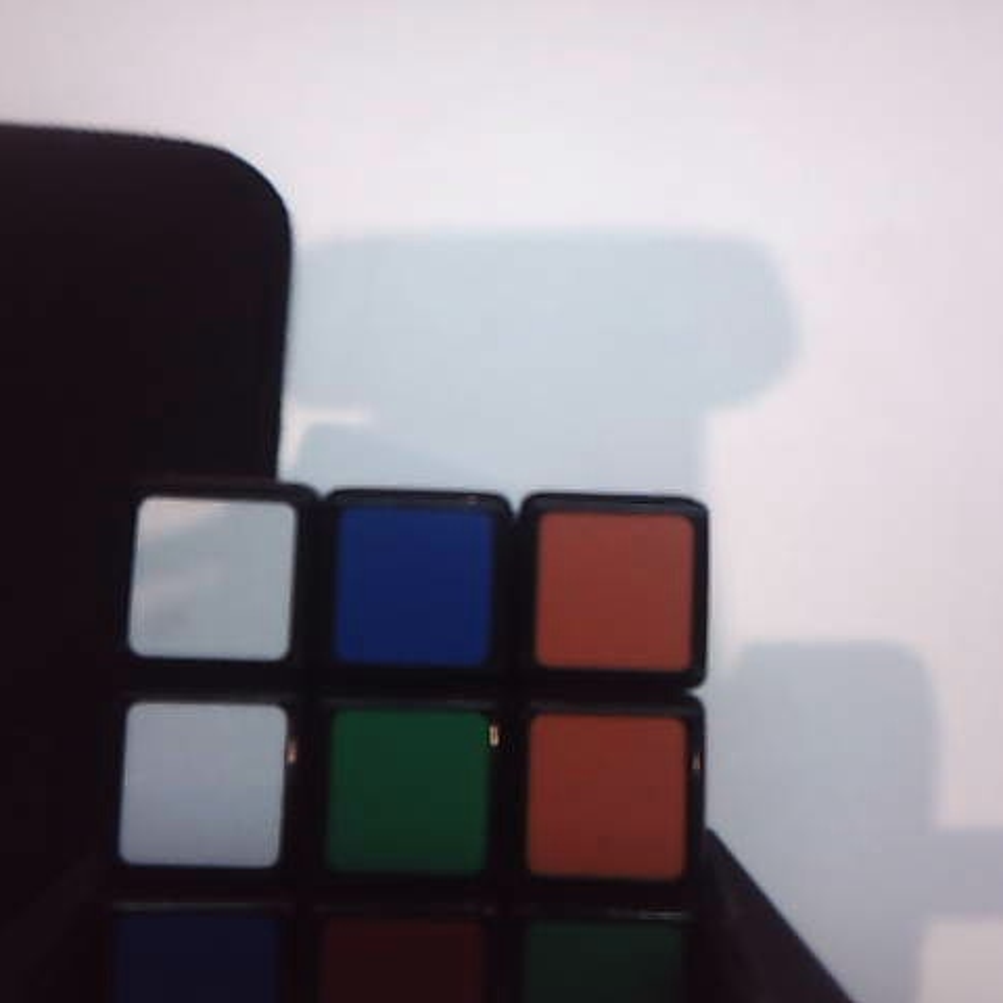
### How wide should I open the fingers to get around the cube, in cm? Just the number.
1.6

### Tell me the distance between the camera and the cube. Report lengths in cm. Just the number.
9.5

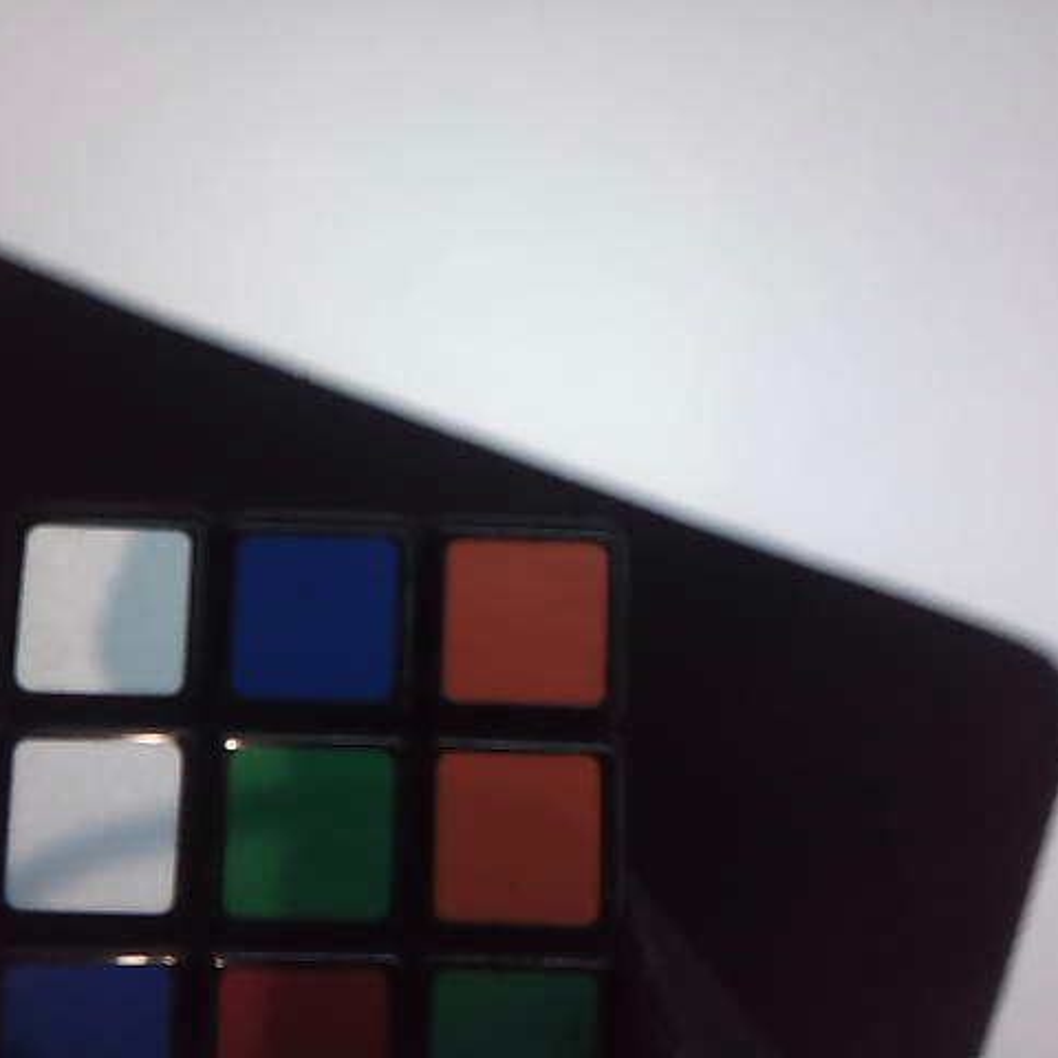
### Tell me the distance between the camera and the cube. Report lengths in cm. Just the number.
9.4

